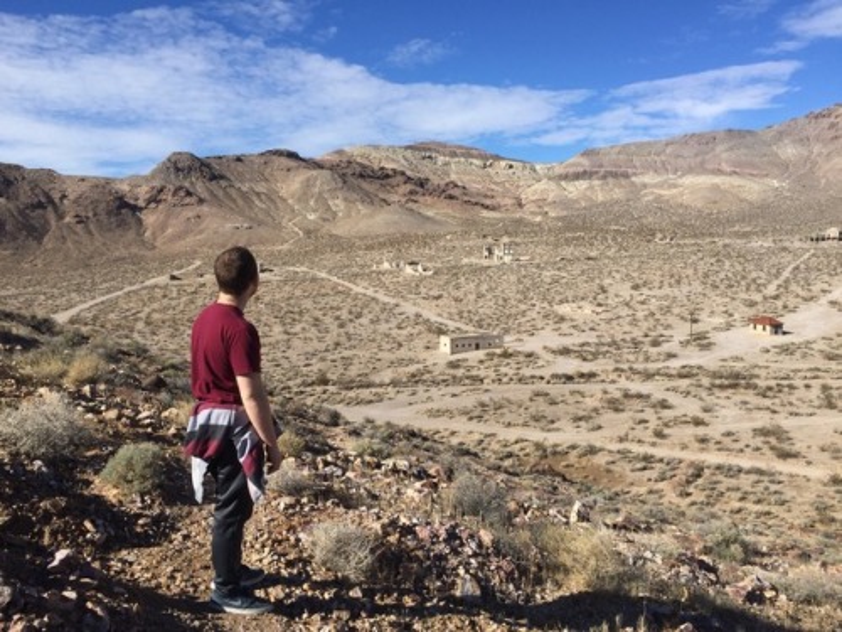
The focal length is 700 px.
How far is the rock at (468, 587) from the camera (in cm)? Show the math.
Edge pixels: (468, 574), (468, 601)
Physical span ≈ 20.4 cm
Apparent span = 601 − 574 = 27 px
Depth = focal length × physical span ÷ apparent span = 700 × 20.4 ÷ 27 = 528.9 cm
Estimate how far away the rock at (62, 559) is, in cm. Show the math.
Edge pixels: (47, 566), (77, 558)
Physical span ≈ 20.0 cm
Apparent span = √((77 − 47)² + (566 − 558)²) = 31 px
Depth = focal length × physical span ÷ apparent span = 700 × 20.0 ÷ 31 = 451.6 cm
